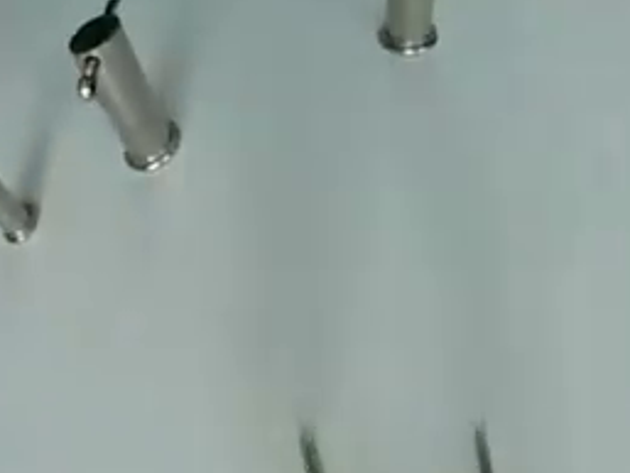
the depth at the point at (1, 278)? A rough figure will do.
19cm
Has the point at (219, 435) got more than 8cm of space between it and the camera?
yes
Which is farther from the spot the photo was taken from, the point at (101, 155) or the point at (464, 341)?
the point at (101, 155)
